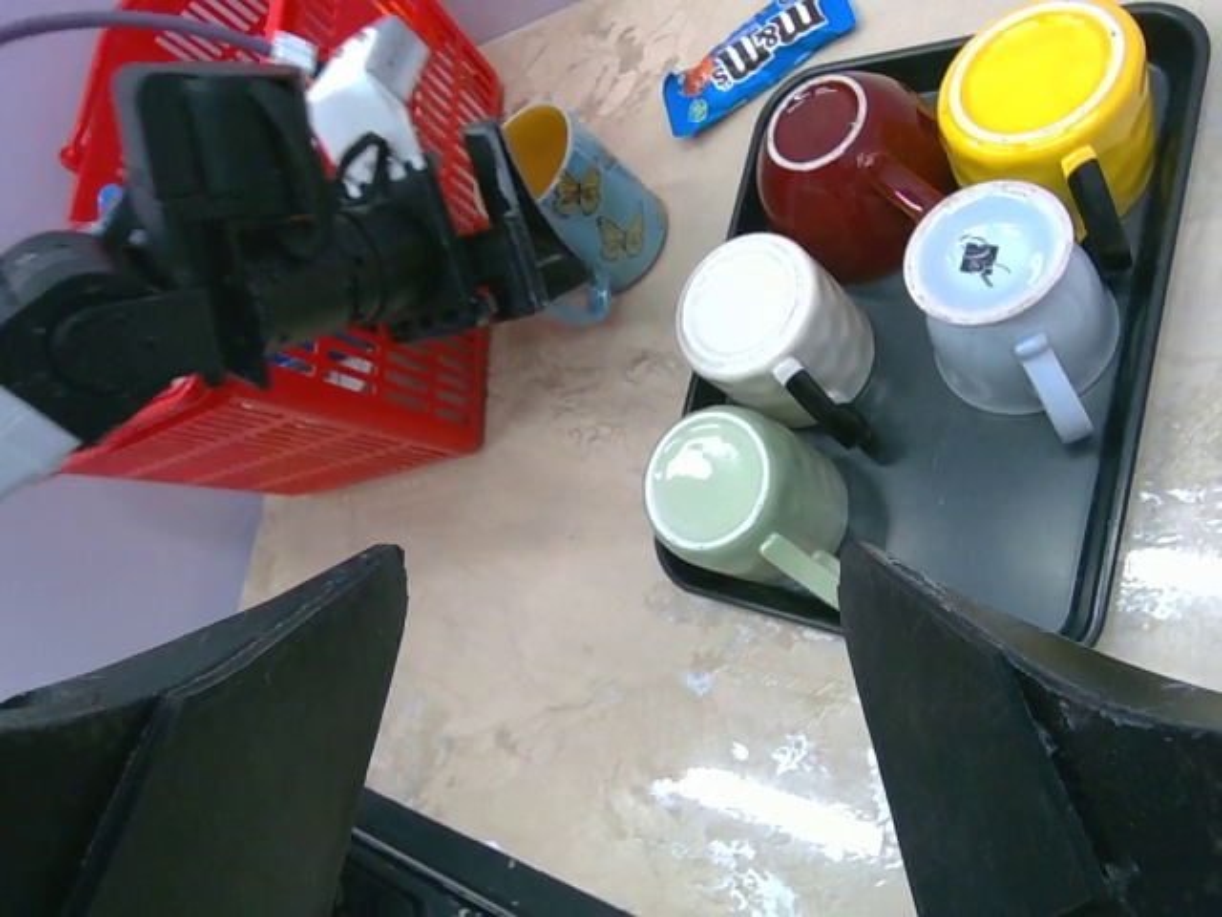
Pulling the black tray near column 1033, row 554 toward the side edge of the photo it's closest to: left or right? right
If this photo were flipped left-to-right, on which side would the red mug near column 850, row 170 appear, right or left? left
